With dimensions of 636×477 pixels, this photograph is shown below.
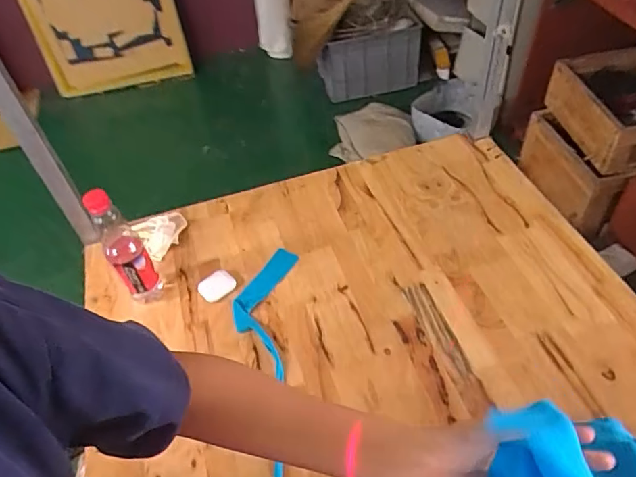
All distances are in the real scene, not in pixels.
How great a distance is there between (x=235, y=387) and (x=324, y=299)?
361mm

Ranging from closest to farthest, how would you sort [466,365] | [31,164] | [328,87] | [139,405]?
[139,405]
[466,365]
[31,164]
[328,87]

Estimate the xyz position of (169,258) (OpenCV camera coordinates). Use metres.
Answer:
(-0.253, 0.034, 0.869)

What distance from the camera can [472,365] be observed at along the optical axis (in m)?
0.706

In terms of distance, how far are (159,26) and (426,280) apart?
92.28 inches

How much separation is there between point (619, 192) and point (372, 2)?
158.8 cm

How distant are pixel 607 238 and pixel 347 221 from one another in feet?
4.520

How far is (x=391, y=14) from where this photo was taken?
8.852ft

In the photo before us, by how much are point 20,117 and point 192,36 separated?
81.48 inches

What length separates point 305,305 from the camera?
0.774m

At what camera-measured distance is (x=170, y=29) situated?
259.2cm

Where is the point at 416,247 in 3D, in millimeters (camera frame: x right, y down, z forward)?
(160, 15, 828)

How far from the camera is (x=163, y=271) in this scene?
85.6 cm

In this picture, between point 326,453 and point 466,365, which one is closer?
point 326,453

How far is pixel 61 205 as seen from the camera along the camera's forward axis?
0.836m

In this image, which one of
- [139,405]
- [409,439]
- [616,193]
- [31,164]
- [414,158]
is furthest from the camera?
[616,193]

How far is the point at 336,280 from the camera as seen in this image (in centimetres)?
80.1

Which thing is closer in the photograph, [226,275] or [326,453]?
[326,453]

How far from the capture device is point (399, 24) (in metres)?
2.494

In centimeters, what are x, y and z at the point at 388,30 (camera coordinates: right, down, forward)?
(32.9, -97.2, 237.5)

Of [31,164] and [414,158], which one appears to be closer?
[31,164]

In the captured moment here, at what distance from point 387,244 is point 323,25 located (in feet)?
6.428

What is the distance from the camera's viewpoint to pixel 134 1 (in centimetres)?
254.4
